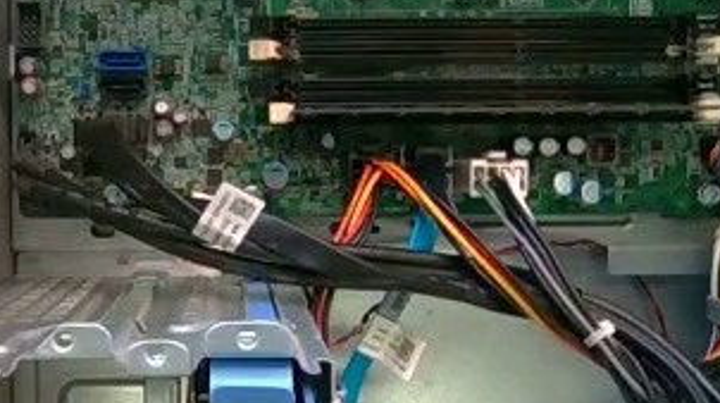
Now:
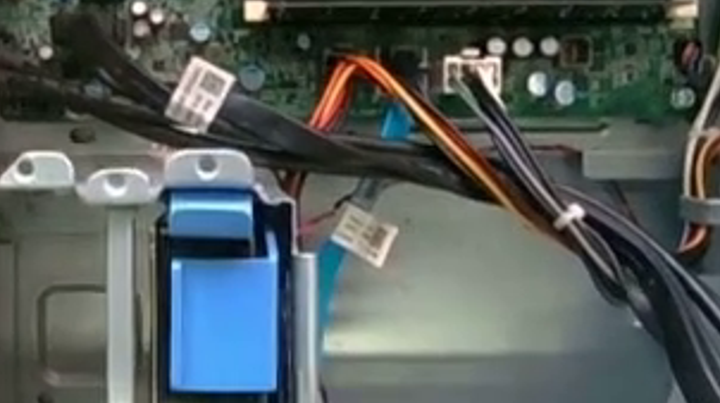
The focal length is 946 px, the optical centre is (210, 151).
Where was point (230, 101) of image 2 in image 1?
[258, 223]
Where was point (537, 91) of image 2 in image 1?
[563, 190]
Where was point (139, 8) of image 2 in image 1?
[162, 108]
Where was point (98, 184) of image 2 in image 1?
[138, 354]
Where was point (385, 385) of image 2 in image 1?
out of view
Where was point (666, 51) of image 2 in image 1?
[692, 147]
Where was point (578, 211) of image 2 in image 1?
[608, 327]
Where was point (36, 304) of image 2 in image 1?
[58, 398]
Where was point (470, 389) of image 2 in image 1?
out of view
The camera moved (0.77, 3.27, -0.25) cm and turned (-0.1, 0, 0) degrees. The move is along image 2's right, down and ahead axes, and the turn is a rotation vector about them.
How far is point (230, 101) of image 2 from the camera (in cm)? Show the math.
Same point in image 1: (258, 223)
Lens distortion: small
Corrected for the turn = (258, 223) rotated by (0.1, 0, 0) degrees = (258, 221)
Shift in y = 221 - 101 = 120 px
Pixels from centre = 221 - 151 = 70 px
Depth = (focal length · move down - pixels from centre · move ahead) / shift = (946 · 3.27 - 70 · (-0.25)) / 120 = (3093.42 - (-17.5)) / 120 = 3110.92 / 120 = 25.9 cm
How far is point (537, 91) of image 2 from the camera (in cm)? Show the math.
Same point in image 1: (563, 190)
Lens distortion: small
Corrected for the turn = (563, 190) rotated by (0.1, 0, 0) degrees = (563, 188)
Shift in y = 188 - 91 = 97 px
Pixels from centre = 188 - 151 = 37 px
Depth = (focal length · move down - pixels from centre · move ahead) / shift = (946 · 3.27 - 37 · (-0.25)) / 97 = (3093.42 - (-9.25)) / 97 = 3102.67 / 97 = 32.0 cm
